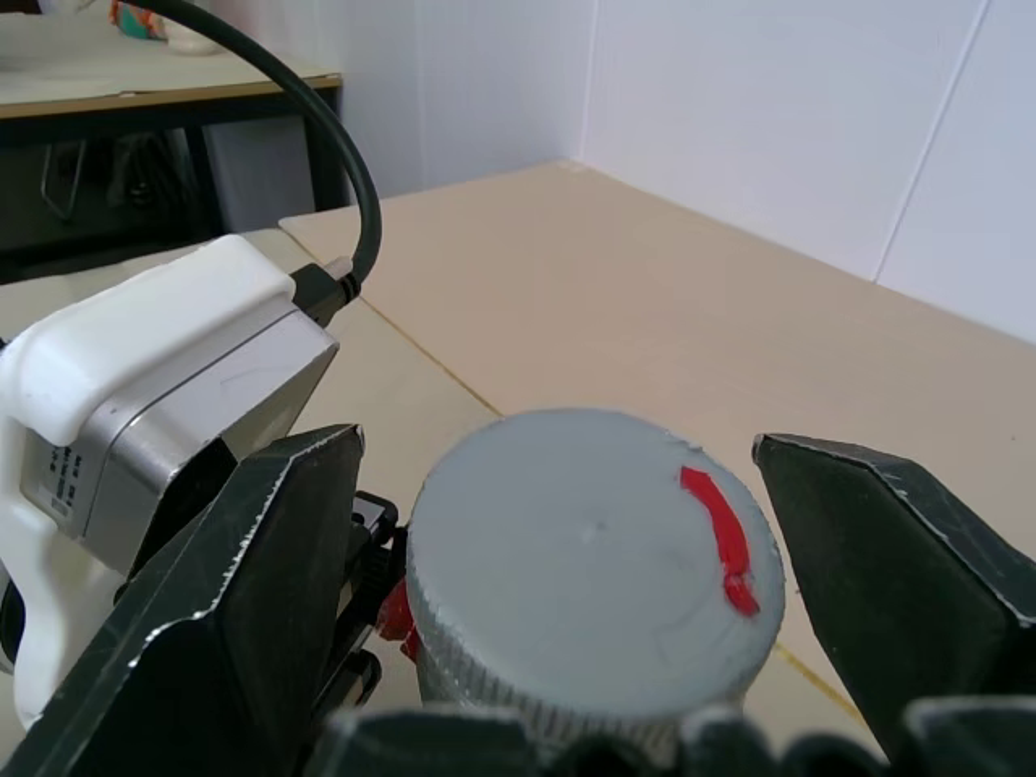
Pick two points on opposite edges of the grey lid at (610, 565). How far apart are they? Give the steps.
Actual span ≈ 4.5 cm
Opposite edges: (409, 547), (782, 581)
Apparent span = √((782 − 409)² + (581 − 547)²) = 375 px
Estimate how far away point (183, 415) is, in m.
0.096
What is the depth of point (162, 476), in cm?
9.3
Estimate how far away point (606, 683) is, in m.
0.061
